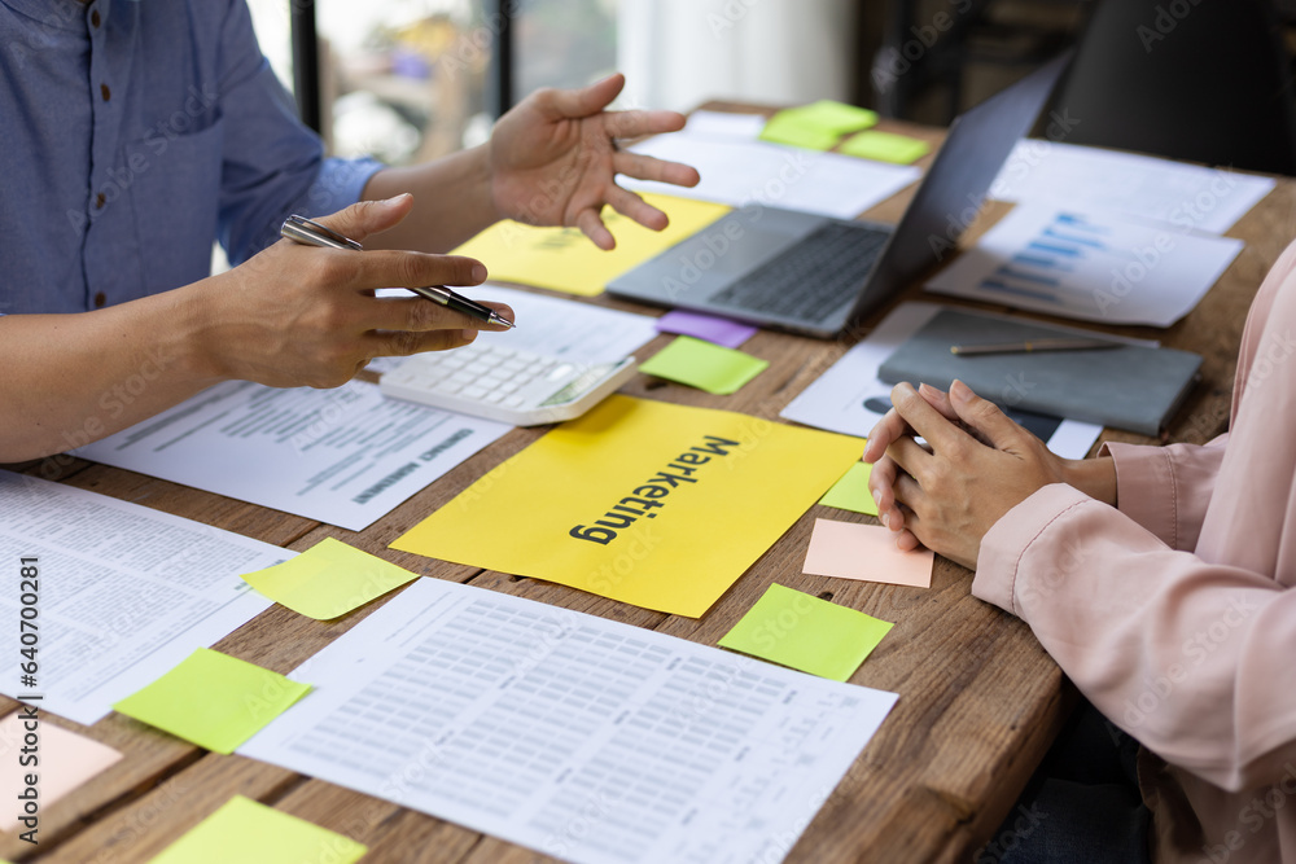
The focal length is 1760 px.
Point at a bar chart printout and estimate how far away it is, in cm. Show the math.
Pixel: (1087, 267)
Opposite edges: (940, 272), (1222, 270)
Size in the image = sqrt((1222 - 940)^2 + (272 - 270)^2) = 282 px
Real size ≈ 21.6 cm
Distance = focal length * real size / size in the image = 1760 * 21.6 / 282 = 134.8 cm
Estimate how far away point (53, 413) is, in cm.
100.5
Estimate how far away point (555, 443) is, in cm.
107.8
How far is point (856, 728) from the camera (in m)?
0.854
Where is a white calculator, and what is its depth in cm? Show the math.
Pixel: (506, 384)
Opposite edges: (379, 381), (625, 381)
Size in the image = 625 - 379 = 246 px
Real size ≈ 15.7 cm
Distance = focal length * real size / size in the image = 1760 * 15.7 / 246 = 112.3 cm
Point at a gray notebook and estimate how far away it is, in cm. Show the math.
Pixel: (1049, 372)
Opposite edges: (896, 349), (1186, 393)
Size in the image = sqrt((1186 - 896)^2 + (393 - 349)^2) = 293 px
Real size ≈ 19.2 cm
Distance = focal length * real size / size in the image = 1760 * 19.2 / 293 = 115.3 cm
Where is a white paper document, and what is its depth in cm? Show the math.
Pixel: (300, 447)
Opposite edges: (74, 451), (506, 432)
Size in the image = sqrt((506 - 74)^2 + (451 - 432)^2) = 432 px
Real size ≈ 26.2 cm
Distance = focal length * real size / size in the image = 1760 * 26.2 / 432 = 106.7 cm
